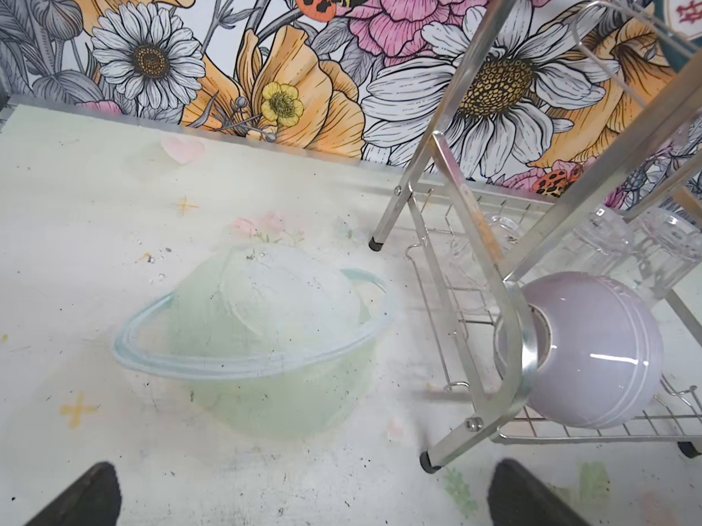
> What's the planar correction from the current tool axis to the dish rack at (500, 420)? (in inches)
right: 4.9 inches and down: 4.1 inches
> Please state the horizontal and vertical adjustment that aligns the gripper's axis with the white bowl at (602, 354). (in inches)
right: 7.9 inches and down: 3.0 inches
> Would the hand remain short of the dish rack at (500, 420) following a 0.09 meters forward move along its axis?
yep
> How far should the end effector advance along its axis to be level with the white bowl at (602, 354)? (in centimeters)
14.0 centimeters
